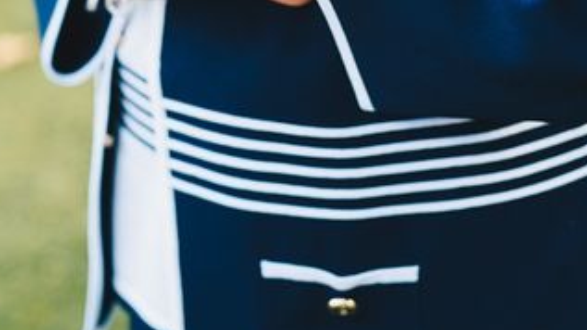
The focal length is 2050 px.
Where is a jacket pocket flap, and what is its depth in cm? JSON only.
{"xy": [339, 279], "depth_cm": 122.9}
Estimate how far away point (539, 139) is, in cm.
122.4
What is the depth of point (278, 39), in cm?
121.9
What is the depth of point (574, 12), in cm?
109.1
